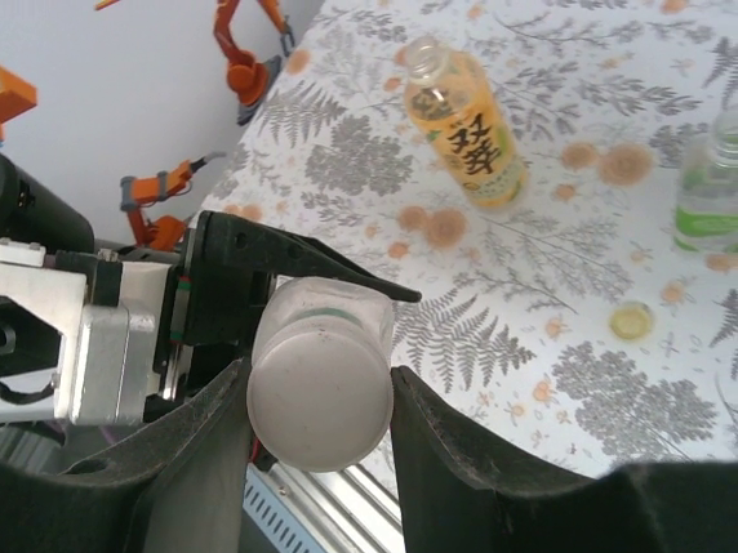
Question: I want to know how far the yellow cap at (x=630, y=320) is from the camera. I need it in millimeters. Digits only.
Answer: 428

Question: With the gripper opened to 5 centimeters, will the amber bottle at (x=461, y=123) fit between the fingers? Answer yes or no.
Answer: no

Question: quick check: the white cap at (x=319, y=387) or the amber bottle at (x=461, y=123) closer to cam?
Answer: white cap

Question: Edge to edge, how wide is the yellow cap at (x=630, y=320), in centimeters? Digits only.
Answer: 3.4

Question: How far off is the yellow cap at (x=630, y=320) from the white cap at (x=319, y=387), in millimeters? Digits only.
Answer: 394

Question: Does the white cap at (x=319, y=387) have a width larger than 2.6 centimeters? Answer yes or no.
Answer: yes

